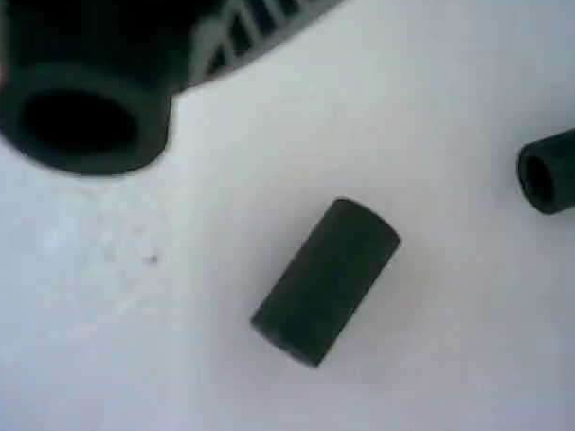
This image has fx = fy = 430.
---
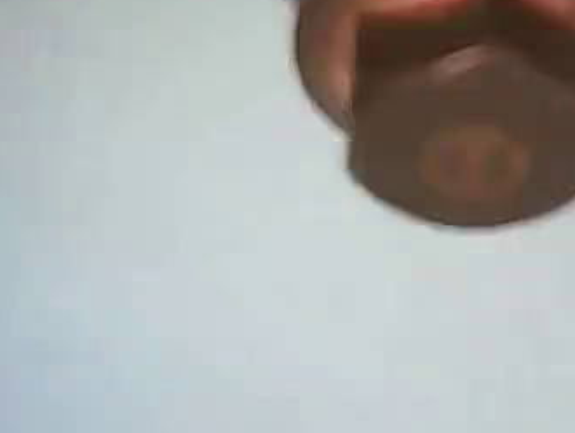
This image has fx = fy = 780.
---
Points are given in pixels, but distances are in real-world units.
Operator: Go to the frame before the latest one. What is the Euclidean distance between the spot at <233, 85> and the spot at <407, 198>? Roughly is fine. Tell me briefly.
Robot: It's about 4 inches.
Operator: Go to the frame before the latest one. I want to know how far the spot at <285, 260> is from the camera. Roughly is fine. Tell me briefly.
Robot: Depth: 9 inches.
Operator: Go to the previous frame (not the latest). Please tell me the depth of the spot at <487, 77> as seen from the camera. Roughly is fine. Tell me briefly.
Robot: That's 8 inches.
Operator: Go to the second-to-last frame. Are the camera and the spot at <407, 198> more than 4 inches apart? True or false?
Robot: True
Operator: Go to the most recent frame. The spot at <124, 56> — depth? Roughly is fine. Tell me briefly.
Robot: Estimated at 8 inches.
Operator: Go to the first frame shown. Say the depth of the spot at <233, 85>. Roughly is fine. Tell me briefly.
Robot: Somewhere near 9 inches.
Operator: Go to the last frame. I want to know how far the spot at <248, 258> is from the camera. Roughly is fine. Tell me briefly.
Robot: That's 9 inches.
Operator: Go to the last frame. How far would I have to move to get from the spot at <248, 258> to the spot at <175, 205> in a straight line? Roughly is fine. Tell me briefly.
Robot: Straight line: 1 inch.
